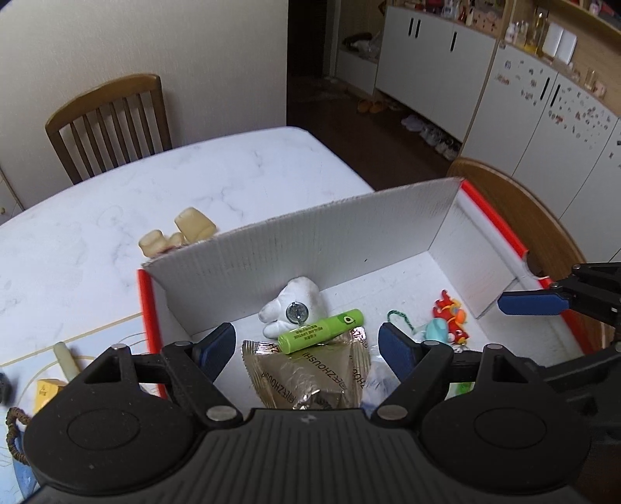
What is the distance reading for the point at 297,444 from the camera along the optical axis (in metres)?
0.050

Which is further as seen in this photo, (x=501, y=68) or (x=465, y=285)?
(x=501, y=68)

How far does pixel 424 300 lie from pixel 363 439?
0.254 meters

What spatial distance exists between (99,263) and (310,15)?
289.9 cm

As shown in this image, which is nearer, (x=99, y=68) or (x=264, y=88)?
(x=99, y=68)

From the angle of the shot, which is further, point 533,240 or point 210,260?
point 533,240

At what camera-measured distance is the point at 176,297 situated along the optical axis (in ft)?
0.648

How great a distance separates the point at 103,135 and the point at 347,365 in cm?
110.4

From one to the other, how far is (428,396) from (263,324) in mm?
207

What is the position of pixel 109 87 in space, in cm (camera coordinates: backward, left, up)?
(-67.2, 65.9, 56.8)

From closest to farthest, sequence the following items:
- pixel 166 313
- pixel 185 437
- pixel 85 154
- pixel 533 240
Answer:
pixel 185 437
pixel 166 313
pixel 533 240
pixel 85 154

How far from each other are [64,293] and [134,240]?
0.117 meters

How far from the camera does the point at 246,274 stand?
215mm

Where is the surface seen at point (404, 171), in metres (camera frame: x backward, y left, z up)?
(-1.700, -0.605, 0.548)

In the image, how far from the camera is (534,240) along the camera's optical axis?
1.230 ft

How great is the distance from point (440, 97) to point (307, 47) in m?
1.482

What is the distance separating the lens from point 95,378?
0.065m

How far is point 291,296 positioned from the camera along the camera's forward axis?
236 millimetres

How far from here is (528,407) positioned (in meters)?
0.050

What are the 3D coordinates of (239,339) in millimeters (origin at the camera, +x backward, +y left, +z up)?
(-248, 60, -72)

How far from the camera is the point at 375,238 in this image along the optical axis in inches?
10.05

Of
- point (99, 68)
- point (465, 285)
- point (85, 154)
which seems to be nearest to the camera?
point (465, 285)

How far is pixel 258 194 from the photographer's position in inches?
14.50
